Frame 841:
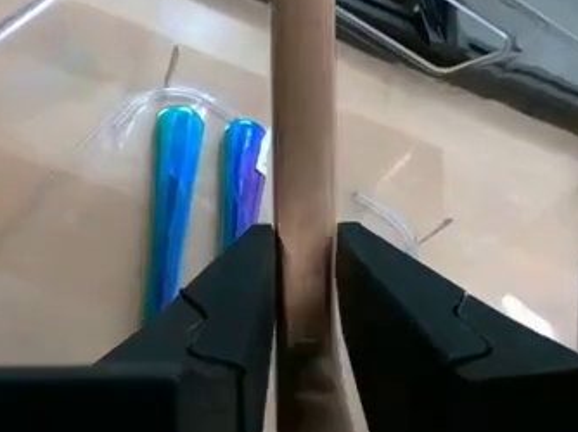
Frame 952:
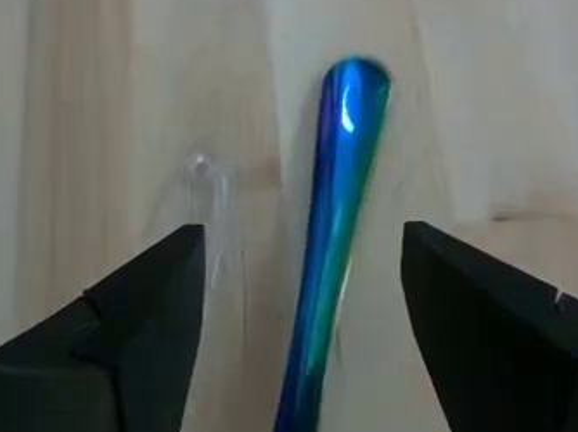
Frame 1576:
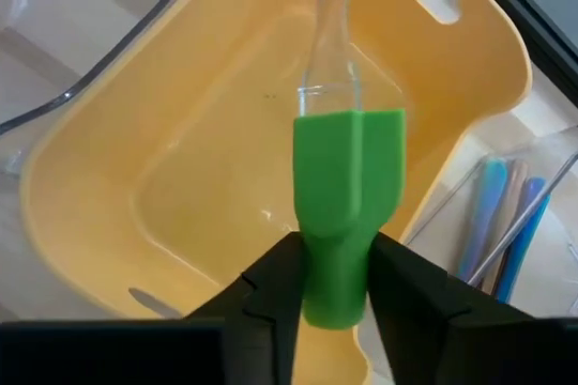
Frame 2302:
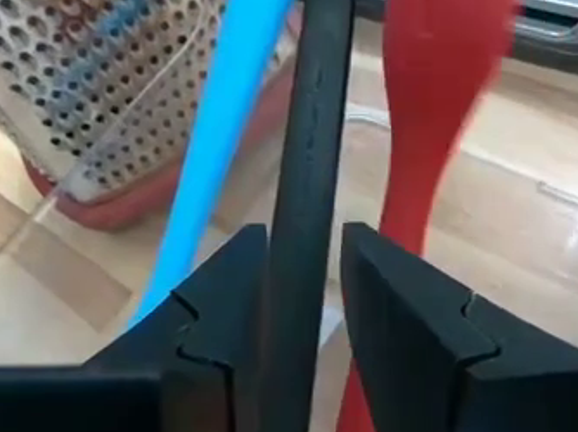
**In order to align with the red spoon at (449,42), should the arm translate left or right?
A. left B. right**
B. right

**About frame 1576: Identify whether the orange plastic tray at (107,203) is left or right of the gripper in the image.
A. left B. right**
A. left

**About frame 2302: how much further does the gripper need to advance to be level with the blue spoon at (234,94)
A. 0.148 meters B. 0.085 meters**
B. 0.085 meters

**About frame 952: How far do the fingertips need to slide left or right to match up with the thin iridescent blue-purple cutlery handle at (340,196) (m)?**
0.010 meters to the right

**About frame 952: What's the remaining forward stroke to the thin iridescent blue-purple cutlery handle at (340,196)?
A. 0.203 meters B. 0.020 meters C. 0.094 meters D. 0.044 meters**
D. 0.044 meters

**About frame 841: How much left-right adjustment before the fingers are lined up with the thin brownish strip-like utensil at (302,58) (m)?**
0.003 meters to the left

